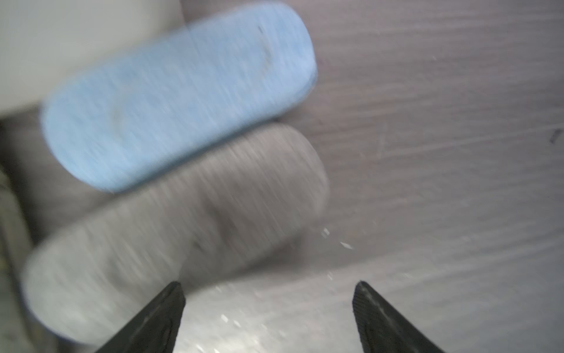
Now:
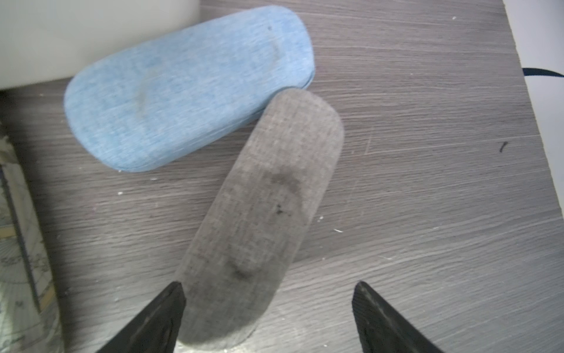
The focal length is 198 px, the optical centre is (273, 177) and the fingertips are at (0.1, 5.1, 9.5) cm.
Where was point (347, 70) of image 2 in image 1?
[355, 60]
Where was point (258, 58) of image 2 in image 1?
[246, 63]
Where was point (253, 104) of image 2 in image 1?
[240, 116]
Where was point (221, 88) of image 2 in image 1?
[204, 100]
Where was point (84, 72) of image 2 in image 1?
[61, 90]
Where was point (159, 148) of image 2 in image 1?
[136, 165]
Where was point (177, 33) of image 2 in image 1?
[156, 43]
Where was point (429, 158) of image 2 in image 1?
[457, 156]
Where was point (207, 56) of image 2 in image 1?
[189, 65]
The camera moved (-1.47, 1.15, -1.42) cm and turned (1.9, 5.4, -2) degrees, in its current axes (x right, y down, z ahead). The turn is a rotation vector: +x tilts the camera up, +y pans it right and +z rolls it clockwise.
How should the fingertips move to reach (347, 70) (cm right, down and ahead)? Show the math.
Match in image 1: (355, 60)
Lens distortion: small
With the camera's turn undone = (355, 60) rotated by (-1.9, -5.4, 2) degrees = (336, 75)
Parallax in x = 336 - 347 = -11 px
Pixels from centre = 336 - 273 = 63 px
Depth = (focal length * move right - pixels from centre * move ahead) / parallax = (198 * (-1.47) - 63 * (-1.42)) / (-11) = (-291.06 - (-89.46)) / (-11) = -201.6 / (-11) = 18.3 cm
Right of the camera: about 6.9 cm
Down from the camera: about -9.2 cm
Offset = (right, down, depth) - fingertips = (6.9, -9.2, 18.3) - (0.1, 5.1, 9.5) = (6.8, -14.3, 8.8) cm
Between the fingers? no
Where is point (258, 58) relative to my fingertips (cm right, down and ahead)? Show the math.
Match in image 1: (246, 63)
Lens distortion: small
With the camera's turn undone = (246, 63) rotated by (-1.9, -5.4, 2) degrees = (231, 69)
Parallax in x = 231 - 258 = -27 px
Pixels from centre = 231 - 273 = -42 px
Depth = (focal length * move right - pixels from centre * move ahead) / parallax = (198 * (-1.47) - (-42) * (-1.42)) / (-27) = (-291.06 - 59.64) / (-27) = -350.7 / (-27) = 13.0 cm
Right of the camera: about -1.0 cm
Down from the camera: about -7.3 cm
Offset = (right, down, depth) - fingertips = (-1.0, -7.3, 13.0) - (0.1, 5.1, 9.5) = (-1.1, -12.4, 3.5) cm
Between the fingers? no
